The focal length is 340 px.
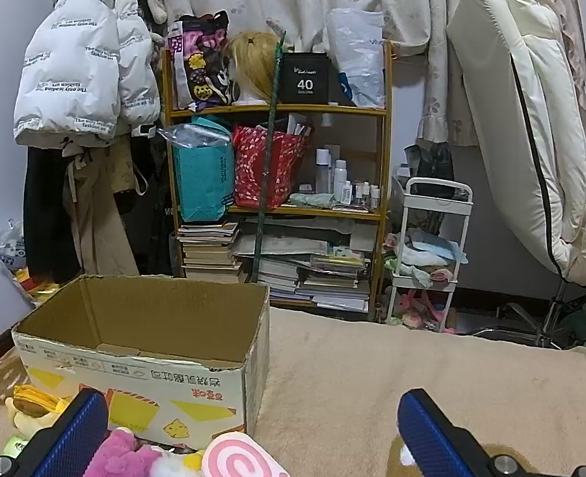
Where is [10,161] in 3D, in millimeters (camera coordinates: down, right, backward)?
(-329, -996, -915)

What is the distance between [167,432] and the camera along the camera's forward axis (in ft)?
0.855

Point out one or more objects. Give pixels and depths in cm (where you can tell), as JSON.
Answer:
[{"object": "white cart", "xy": [427, 256], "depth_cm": 92.8}, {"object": "cream chair", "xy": [561, 156]}, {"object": "bookshelf", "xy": [329, 211], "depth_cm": 105.3}, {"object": "box", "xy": [144, 357]}, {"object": "pink plush", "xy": [116, 463], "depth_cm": 20.0}]

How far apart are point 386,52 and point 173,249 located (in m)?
0.952

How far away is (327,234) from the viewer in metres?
1.159

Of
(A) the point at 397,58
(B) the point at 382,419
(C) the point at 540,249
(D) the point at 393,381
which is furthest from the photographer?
(A) the point at 397,58

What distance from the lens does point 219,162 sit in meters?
1.004

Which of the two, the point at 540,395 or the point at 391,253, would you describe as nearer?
the point at 540,395

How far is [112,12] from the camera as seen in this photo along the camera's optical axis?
2.390 feet

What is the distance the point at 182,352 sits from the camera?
39.8cm

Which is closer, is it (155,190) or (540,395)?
(540,395)

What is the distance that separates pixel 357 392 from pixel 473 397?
15.1 centimetres

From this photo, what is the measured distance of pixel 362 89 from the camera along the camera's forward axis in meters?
0.941

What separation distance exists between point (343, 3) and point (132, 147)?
34.18 inches

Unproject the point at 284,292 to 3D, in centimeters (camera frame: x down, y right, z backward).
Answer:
(18.3, -3.0, -116.4)

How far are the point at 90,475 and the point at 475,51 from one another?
115.8cm

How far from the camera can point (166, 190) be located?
1.177 m

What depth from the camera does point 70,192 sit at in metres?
0.913
